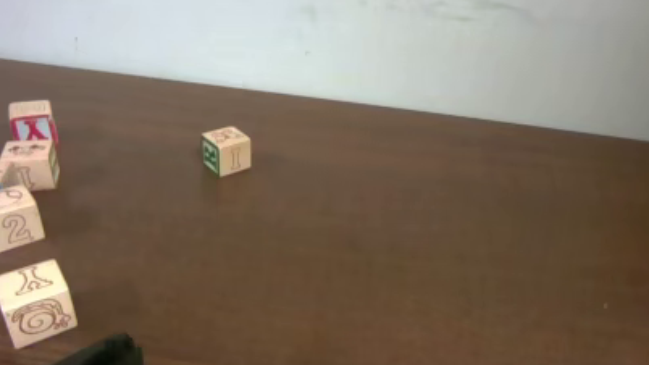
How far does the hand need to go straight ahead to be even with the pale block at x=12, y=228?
Estimated 21.6 cm.
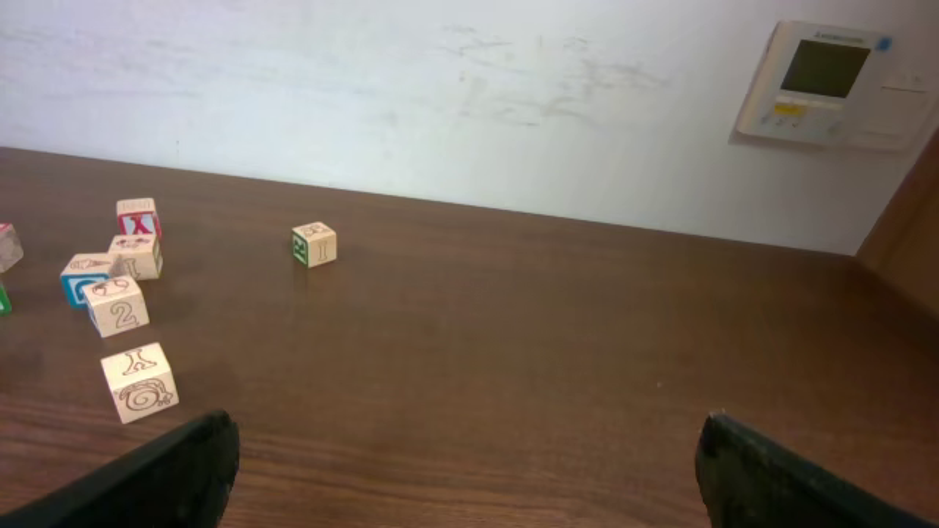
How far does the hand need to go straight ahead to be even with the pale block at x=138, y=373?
Estimated 14.9 cm.
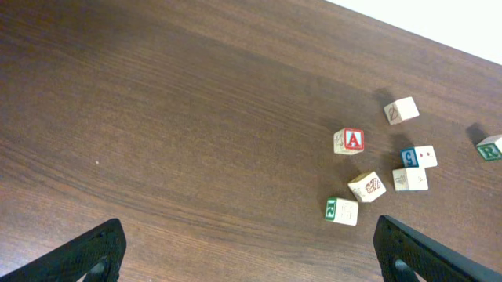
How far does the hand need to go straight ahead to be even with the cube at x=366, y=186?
Estimated 21.0 cm.
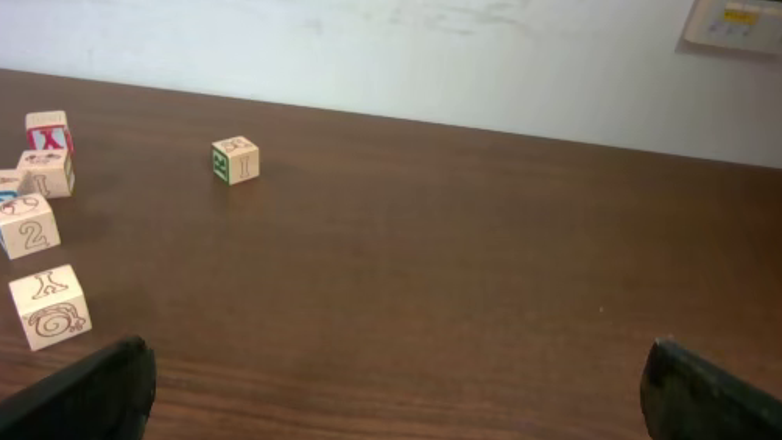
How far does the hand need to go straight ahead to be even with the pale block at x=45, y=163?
Estimated 28.2 cm.
